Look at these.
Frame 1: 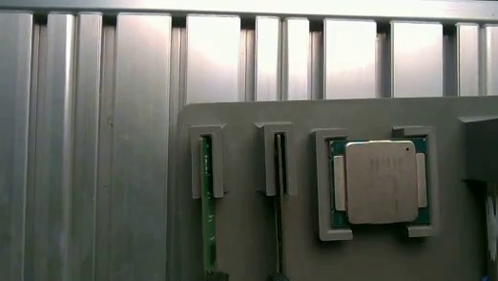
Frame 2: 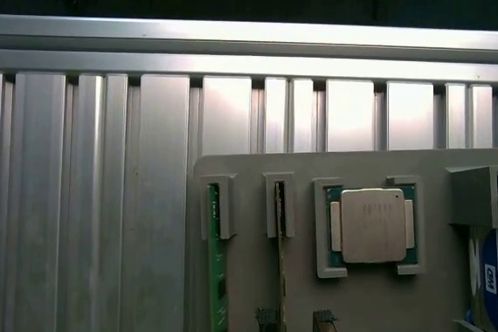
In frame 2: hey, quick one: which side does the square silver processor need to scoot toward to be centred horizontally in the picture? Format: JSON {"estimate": "left"}
